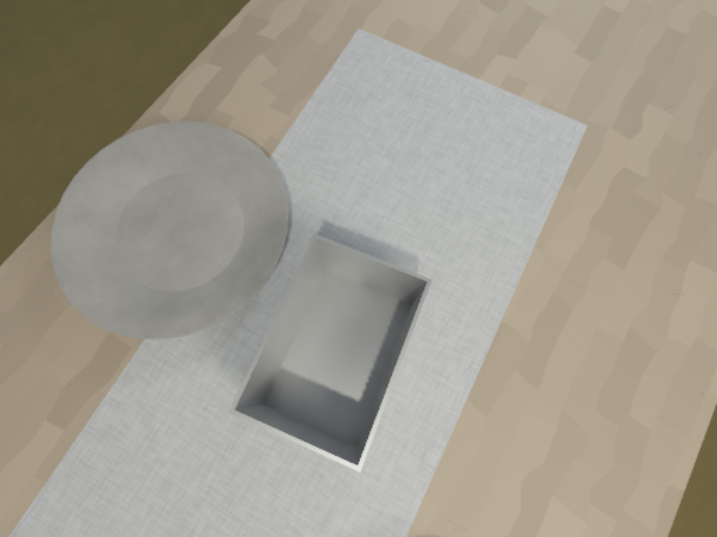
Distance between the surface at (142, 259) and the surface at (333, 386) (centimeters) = 21.2
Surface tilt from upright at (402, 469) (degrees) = 90
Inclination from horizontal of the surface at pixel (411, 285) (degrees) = 90
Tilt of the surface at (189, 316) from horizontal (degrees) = 27
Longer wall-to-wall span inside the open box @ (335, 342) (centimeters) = 12.6
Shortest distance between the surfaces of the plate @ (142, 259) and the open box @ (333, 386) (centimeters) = 3.5
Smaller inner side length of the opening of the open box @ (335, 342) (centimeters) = 8.5
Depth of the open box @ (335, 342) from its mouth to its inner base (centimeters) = 8.4
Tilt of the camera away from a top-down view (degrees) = 17
